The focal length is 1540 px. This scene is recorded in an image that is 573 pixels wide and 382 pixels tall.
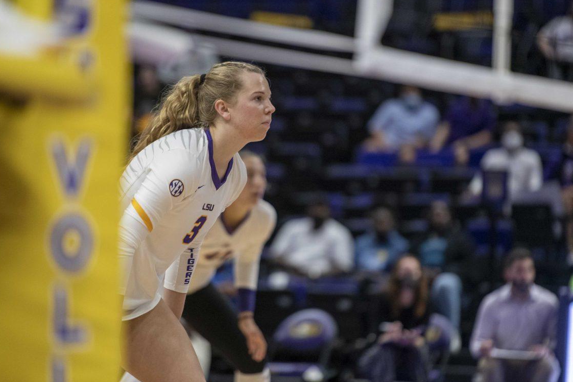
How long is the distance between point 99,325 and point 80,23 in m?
0.61

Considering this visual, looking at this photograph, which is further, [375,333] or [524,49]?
[524,49]

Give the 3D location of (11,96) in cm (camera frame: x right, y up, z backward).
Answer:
(-49, 17, -276)

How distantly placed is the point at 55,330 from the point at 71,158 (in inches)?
13.2

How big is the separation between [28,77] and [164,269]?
4190 millimetres

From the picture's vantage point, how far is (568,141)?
58.2ft

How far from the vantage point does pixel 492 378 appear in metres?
12.9

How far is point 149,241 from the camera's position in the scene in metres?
6.45

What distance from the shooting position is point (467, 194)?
753 inches

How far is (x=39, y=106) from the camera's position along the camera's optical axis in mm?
2835

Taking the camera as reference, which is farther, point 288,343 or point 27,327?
point 288,343

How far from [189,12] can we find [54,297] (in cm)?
2111

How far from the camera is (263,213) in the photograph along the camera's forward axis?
929 cm

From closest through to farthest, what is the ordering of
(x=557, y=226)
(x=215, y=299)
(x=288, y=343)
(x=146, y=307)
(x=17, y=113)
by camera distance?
(x=17, y=113)
(x=146, y=307)
(x=215, y=299)
(x=288, y=343)
(x=557, y=226)

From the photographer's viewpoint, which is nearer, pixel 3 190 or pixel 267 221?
pixel 3 190

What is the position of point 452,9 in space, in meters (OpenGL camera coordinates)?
(2.61, 2.85, -24.19)

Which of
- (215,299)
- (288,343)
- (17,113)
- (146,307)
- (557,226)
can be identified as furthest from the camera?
(557,226)

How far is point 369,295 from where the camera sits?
551 inches

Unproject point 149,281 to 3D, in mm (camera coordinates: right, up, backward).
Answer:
(-577, -379, -6459)

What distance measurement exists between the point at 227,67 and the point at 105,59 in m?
3.85

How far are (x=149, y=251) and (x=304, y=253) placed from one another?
11.1 m

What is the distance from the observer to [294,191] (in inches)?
818

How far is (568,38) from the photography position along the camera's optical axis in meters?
19.7
